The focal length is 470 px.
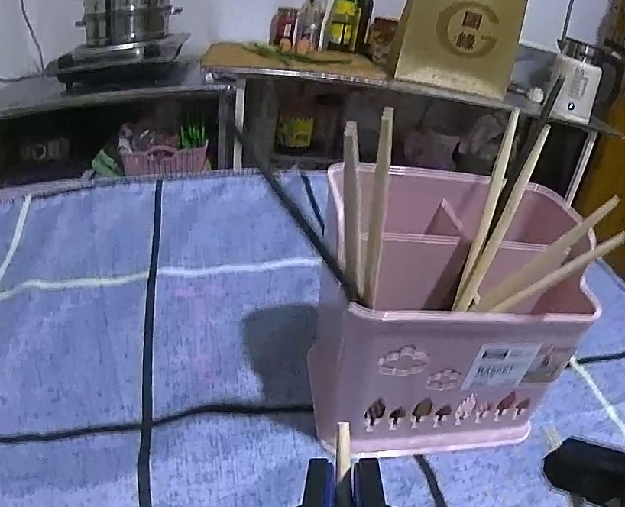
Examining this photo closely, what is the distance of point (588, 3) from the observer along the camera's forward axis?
1.37 meters

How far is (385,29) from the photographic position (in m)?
1.37

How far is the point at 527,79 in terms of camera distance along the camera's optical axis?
1.32 meters

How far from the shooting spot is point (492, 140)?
4.942 ft

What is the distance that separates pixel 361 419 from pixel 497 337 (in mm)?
88

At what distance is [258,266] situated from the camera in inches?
16.03

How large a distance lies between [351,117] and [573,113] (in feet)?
2.29

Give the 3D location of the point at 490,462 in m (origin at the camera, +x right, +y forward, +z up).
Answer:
(0.111, 0.256, -0.127)

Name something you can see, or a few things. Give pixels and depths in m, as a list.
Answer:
- basket (456,352): 0.221 m

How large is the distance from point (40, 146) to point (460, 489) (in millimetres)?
1321

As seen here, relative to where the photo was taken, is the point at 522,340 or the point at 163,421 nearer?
the point at 522,340

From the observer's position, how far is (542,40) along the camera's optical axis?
1.47 metres

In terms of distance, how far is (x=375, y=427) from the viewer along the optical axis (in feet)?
0.82

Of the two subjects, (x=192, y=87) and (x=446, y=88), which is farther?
(x=446, y=88)

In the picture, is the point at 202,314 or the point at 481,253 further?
the point at 202,314

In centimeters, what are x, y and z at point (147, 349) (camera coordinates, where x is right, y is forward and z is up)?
(-11.8, 31.3, -6.4)

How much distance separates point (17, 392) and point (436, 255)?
284 millimetres

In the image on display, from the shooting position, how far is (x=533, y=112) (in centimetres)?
114.6
